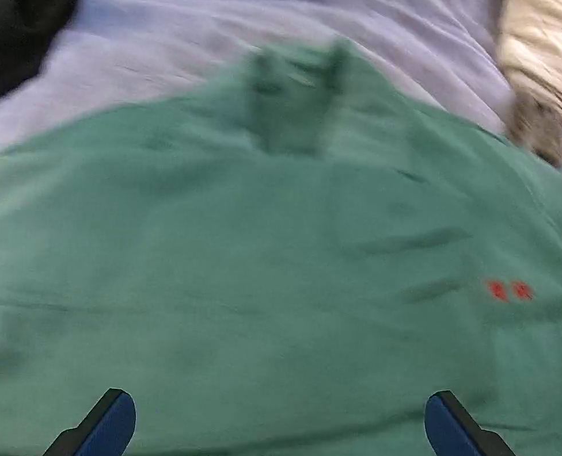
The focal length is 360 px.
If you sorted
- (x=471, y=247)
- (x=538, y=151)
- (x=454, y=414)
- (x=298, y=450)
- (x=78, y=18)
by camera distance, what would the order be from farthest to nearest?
(x=78, y=18), (x=538, y=151), (x=471, y=247), (x=298, y=450), (x=454, y=414)

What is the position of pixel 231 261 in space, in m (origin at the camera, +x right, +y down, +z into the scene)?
(-0.025, 0.017, 0.182)

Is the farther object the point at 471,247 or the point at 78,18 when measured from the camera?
the point at 78,18

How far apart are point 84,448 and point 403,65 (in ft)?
1.236

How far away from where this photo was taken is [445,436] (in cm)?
8.0

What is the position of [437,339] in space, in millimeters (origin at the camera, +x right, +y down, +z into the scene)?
(82, 55, 164)

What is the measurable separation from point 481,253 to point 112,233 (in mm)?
217

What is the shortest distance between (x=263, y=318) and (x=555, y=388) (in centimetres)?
18.0

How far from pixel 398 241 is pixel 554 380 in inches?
5.20

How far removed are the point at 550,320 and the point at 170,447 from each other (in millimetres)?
232

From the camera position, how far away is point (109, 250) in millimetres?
180

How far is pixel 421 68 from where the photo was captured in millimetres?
319

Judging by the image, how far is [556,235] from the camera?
208 millimetres

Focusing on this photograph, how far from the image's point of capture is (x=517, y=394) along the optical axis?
0.481 feet

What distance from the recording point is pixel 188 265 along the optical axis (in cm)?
18.0

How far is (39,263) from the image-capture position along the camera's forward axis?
0.563ft

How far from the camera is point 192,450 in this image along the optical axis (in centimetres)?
13.2

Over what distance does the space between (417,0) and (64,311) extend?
1.891 ft

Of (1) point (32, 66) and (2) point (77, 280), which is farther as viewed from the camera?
(1) point (32, 66)

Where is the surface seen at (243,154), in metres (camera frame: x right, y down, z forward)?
(-0.023, -0.047, 0.221)

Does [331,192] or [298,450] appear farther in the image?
[331,192]

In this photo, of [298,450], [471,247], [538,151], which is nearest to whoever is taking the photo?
[298,450]

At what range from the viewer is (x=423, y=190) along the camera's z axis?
21.1cm
